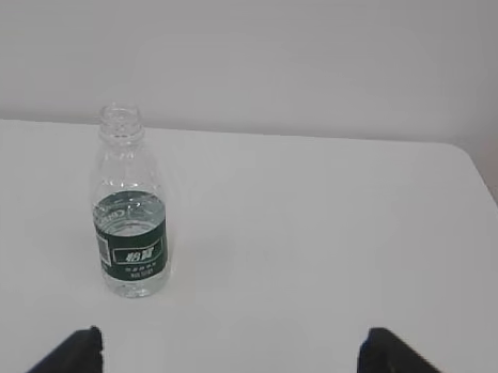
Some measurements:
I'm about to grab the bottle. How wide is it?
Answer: Roughly 0.056 meters.
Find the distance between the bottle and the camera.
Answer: It's 0.406 meters away.
